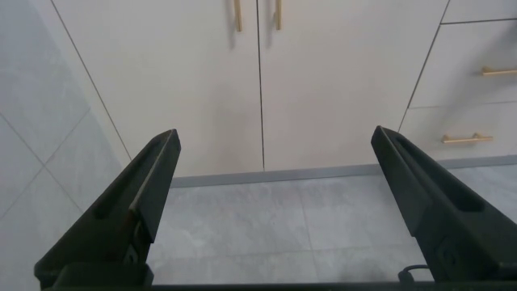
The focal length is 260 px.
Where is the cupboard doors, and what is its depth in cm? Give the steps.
Pixel: (202, 73)
Opposite edges: (98, 88), (258, 82)
Size in pixels = √((258 - 98)² + (88 - 82)²) = 160 px
True size ≈ 36.9 cm
Depth = focal length × true size / size in pixels = 260 × 36.9 / 160 = 60.0 cm
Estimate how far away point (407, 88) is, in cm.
64.9
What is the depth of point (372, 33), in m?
0.55
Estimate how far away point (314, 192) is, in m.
0.91
